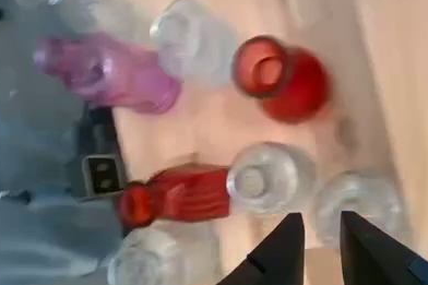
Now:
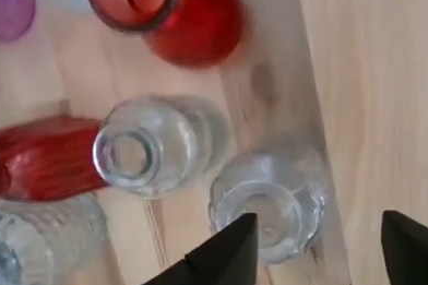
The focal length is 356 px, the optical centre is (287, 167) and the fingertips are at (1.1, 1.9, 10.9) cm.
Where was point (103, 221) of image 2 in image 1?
[217, 245]
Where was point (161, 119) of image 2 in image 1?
[274, 158]
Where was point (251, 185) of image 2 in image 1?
[339, 205]
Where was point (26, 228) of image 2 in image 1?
[172, 243]
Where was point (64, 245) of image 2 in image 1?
[195, 257]
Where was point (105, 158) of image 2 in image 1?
[235, 186]
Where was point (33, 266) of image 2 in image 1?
[177, 271]
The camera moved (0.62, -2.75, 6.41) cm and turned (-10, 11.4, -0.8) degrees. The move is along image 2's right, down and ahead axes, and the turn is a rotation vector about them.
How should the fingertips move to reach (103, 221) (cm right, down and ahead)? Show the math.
In image 1: (217, 245)
Lens distortion: small
Without the rotation = (217, 245) rotated by (10, -11.4, 0.8) degrees = (141, 183)
Shift in x = 141 − 103 = 38 px
Pixels from centre = 141 − 287 = -146 px
Depth = (focal length × move right − pixels from centre × move ahead) ÷ shift = (356 × 0.62 − (-146) × 6.41) ÷ 38 = (220.72 − (-935.86)) ÷ 38 = 1156.58 ÷ 38 = 30.4 cm
Right of the camera ≈ -15.8 cm
Down from the camera ≈ 4.7 cm
Offset = (right, down, depth) − fingertips = (-15.8, 4.7, 30.4) − (1.1, 1.9, 10.9) = (-16.9, 2.8, 19.5) cm
Between the fingers? no
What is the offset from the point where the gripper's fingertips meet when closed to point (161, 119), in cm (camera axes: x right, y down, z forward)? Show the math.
In image 1: (274, 158)
Lens distortion: small
Without the rotation = (274, 158) rotated by (10, -11.4, 0.8) degrees = (201, 93)
Shift in x = 201 − 161 = 40 px
Pixels from centre = 201 − 287 = -86 px
Depth = (focal length × move right − pixels from centre × move ahead) ÷ shift = (356 × 0.62 − (-86) × 6.41) ÷ 40 = (220.72 − (-551.26)) ÷ 40 = 771.98 ÷ 40 = 19.3 cm
Right of the camera = (x − centre x) × depth ÷ focal length = (161 − 287) × 19.3 ÷ 356 = -6.8 cm
Down from the camera = (y − centre y) × depth ÷ focal length = (119 − 167) × 19.3 ÷ 356 = -2.6 cm
Offset = (right, down, depth) − fingertips = (-6.8, -2.6, 19.3) − (1.1, 1.9, 10.9) = (-7.9, -4.5, 8.4) cm
Between the fingers? no
